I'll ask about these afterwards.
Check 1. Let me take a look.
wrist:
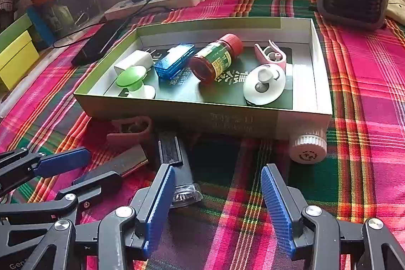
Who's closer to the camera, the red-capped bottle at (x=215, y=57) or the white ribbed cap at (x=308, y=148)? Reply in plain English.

Pretty sure it's the white ribbed cap.

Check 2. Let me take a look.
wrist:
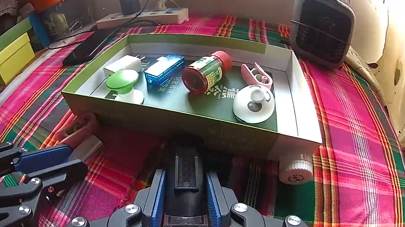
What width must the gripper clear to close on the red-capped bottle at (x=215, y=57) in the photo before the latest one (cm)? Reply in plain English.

Around 3.2 cm across.

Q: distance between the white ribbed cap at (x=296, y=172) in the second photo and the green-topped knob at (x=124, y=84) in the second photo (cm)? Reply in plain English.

About 16.0 cm apart.

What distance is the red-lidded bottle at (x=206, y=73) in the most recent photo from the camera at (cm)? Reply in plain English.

16.5 cm, roughly.

